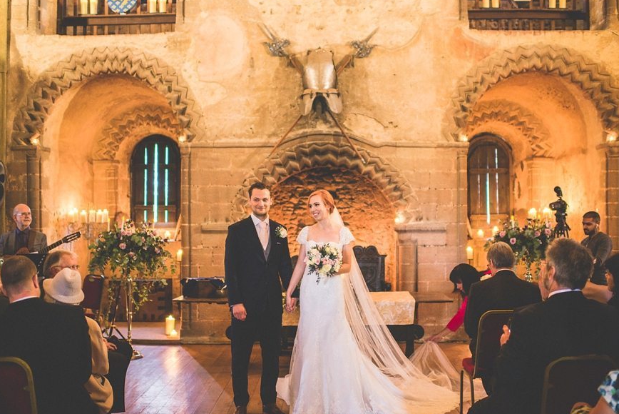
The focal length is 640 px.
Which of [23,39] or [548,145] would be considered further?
[548,145]

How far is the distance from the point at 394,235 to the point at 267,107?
2600 mm

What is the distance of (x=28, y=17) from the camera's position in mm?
9257

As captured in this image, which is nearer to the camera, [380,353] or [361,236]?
[380,353]

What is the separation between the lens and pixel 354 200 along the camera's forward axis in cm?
985

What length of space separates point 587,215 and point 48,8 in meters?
8.00

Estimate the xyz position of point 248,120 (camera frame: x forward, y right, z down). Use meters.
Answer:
(9.06, -0.86, -1.21)

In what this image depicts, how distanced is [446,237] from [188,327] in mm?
3819

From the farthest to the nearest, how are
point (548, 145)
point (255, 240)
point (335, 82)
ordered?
point (548, 145), point (335, 82), point (255, 240)

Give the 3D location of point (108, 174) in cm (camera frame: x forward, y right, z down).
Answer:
(1140, -358, -58)

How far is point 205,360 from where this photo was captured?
7.58 metres

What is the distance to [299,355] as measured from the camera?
5.04 metres

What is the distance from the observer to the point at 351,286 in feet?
18.4

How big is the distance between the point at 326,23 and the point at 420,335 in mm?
4657

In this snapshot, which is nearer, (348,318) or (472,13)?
(348,318)

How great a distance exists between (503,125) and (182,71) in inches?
222

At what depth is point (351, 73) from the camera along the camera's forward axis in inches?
357

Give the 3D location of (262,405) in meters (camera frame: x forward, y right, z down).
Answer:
(5.40, -0.39, 1.67)

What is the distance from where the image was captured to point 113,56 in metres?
9.10

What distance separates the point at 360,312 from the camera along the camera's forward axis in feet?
18.8

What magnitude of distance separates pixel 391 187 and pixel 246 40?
2.91 metres

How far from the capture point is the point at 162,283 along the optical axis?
8.71m

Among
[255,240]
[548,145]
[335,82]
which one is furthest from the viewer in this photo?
[548,145]
